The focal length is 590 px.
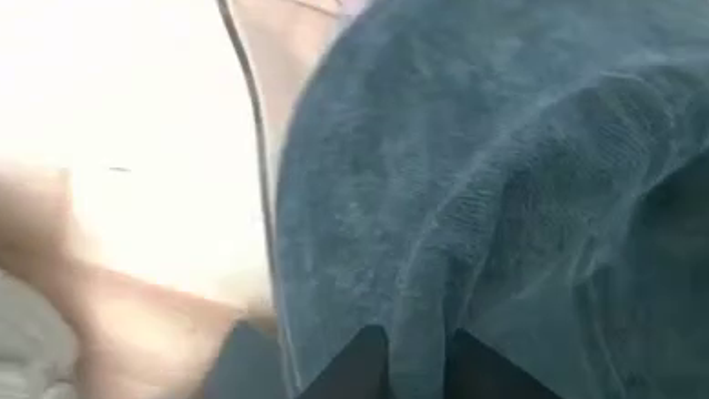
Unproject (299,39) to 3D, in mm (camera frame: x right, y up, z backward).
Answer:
(-22, 66, -252)

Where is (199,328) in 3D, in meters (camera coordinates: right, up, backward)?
(-0.072, -0.060, -0.271)

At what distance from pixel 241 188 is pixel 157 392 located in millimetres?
108

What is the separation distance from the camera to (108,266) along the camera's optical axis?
0.894 feet

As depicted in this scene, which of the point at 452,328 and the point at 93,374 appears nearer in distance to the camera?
the point at 452,328

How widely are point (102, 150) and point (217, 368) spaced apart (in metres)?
0.11

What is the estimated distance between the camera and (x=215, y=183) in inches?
10.33

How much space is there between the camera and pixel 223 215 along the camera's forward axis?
0.26 m

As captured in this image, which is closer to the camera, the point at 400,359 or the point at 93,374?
the point at 400,359

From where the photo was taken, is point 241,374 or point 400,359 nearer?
point 400,359

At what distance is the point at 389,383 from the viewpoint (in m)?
0.08

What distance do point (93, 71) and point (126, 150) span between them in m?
0.04

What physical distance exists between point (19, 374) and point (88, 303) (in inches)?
1.64

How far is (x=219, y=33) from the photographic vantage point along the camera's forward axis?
25.5cm

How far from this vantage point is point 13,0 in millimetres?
262

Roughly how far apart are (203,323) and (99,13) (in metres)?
0.14

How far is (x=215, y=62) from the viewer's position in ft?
0.84

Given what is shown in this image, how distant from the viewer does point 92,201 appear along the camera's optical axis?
26.9 cm

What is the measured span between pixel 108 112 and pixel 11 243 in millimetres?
80

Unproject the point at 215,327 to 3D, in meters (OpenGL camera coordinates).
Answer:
(-0.064, -0.059, -0.271)

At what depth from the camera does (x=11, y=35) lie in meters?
0.26
